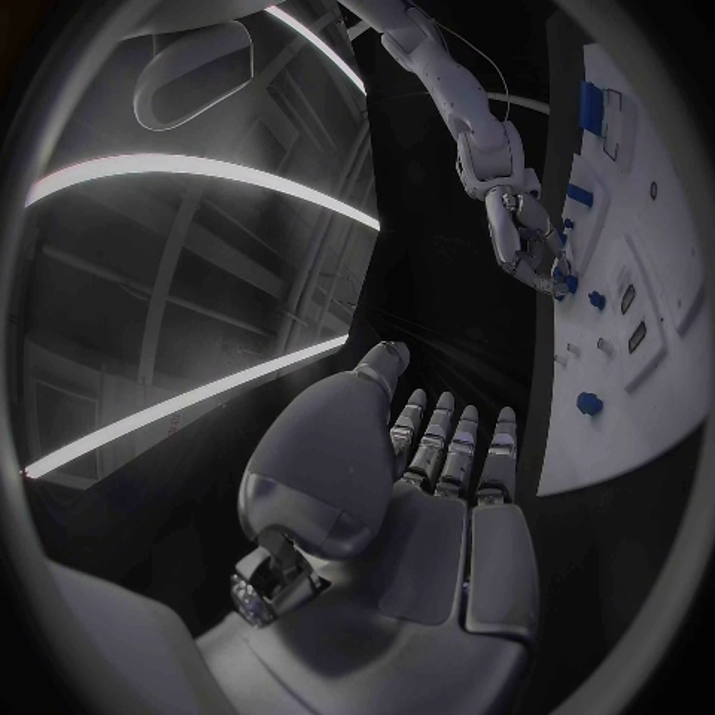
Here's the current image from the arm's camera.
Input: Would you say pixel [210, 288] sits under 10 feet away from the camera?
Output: yes
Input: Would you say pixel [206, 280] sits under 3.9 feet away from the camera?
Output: no
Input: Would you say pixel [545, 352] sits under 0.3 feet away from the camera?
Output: no
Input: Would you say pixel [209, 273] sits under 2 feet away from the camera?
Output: no
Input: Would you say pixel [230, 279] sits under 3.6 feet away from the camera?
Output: no
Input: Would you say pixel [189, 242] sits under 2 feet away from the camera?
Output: no
